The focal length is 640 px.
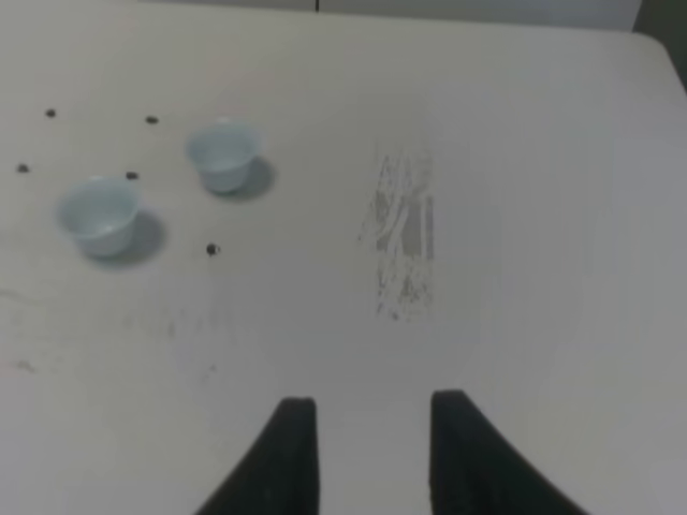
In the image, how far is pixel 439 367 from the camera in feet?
1.36

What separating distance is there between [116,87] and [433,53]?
304 millimetres

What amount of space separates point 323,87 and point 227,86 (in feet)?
0.29

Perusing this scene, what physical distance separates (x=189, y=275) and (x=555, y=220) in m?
0.28

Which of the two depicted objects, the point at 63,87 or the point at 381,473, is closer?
the point at 381,473

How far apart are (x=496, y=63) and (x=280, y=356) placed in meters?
0.39

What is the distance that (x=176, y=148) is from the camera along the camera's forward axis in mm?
539

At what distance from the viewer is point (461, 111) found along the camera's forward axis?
588mm

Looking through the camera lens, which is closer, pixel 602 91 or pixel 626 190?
pixel 626 190

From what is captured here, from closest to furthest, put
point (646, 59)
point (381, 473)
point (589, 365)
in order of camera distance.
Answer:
point (381, 473)
point (589, 365)
point (646, 59)

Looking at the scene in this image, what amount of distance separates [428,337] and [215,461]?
6.16 inches

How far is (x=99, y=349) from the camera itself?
41.4cm

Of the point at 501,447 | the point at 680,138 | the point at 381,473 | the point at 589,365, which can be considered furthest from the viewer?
the point at 680,138

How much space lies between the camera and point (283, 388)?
0.40 m

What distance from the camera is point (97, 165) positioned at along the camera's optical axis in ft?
1.71

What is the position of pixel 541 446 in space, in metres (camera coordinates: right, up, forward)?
(0.118, -0.109, 0.384)

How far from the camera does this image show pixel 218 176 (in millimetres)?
479

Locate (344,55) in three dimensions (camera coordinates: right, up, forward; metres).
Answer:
(0.002, 0.203, 0.638)

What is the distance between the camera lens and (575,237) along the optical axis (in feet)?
1.62

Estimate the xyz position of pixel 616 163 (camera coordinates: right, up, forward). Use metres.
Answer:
(0.232, 0.083, 0.550)

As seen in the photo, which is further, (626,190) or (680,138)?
(680,138)

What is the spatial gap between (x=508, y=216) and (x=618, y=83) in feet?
0.75

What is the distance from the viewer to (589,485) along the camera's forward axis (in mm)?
371
